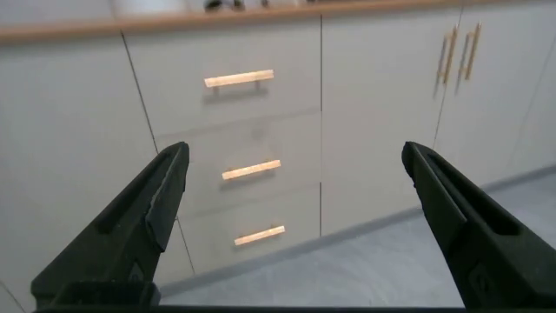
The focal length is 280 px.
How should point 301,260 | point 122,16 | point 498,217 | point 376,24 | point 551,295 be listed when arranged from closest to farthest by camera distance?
1. point 551,295
2. point 498,217
3. point 122,16
4. point 376,24
5. point 301,260

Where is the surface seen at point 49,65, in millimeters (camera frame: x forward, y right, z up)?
(490, -393, 158)

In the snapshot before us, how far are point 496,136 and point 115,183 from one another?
126.5cm

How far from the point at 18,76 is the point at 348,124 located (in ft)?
2.337

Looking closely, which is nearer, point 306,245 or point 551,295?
point 551,295

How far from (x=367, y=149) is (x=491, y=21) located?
0.489 metres

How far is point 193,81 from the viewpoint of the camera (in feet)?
1.900

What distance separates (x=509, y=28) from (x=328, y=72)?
59.1 centimetres

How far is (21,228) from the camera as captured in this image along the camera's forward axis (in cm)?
61.3

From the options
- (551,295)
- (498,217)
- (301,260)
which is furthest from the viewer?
(301,260)

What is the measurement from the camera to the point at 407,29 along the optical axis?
2.335 ft

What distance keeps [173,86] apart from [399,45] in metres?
0.565

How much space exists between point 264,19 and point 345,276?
0.755 meters

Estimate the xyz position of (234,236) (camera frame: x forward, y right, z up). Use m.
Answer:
(0.831, -0.119, -0.234)

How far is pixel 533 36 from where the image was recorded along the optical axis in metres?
0.860

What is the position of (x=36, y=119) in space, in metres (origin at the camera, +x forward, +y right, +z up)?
(0.522, -0.445, 0.068)

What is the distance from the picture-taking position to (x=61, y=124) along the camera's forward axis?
0.540 metres

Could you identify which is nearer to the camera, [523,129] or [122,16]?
[122,16]

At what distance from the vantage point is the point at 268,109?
26.45 inches

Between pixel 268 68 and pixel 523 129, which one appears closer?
pixel 268 68

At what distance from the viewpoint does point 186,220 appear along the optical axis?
74.4 cm

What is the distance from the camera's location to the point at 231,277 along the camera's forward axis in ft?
2.885

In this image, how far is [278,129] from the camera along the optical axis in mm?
707
